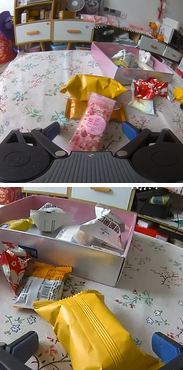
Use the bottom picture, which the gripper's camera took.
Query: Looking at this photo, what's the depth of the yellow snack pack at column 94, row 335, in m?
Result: About 0.11 m.
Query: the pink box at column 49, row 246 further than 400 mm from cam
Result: No
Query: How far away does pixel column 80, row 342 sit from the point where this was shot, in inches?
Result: 4 in or so.
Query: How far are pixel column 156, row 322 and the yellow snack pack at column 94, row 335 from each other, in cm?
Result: roughly 10 cm
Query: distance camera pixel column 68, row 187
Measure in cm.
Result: I'd estimate 99 cm.
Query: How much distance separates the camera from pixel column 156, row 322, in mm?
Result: Roughly 184 mm from the viewpoint.
